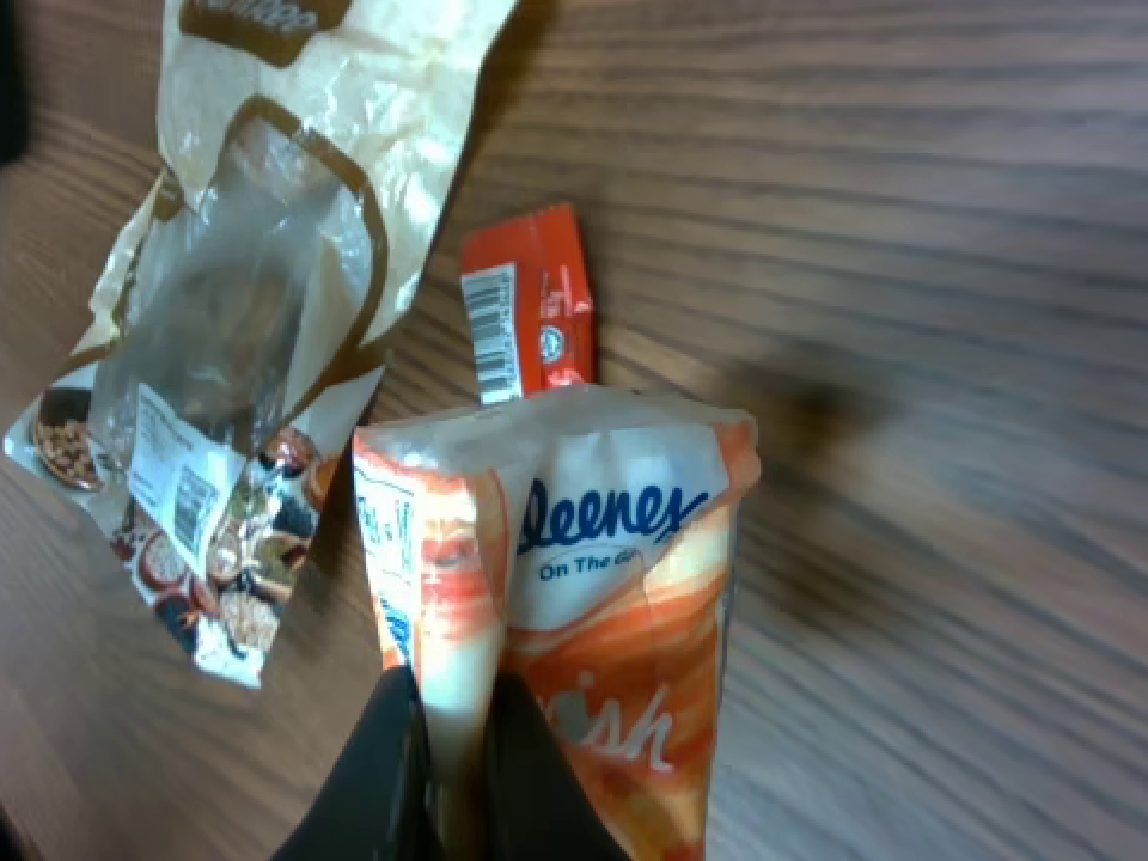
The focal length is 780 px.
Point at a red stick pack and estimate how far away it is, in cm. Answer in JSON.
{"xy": [529, 302], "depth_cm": 17.1}
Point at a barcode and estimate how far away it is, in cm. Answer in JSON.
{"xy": [194, 491], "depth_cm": 21.2}
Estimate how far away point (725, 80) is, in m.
0.15
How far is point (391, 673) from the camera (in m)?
0.09
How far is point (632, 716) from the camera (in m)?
0.10
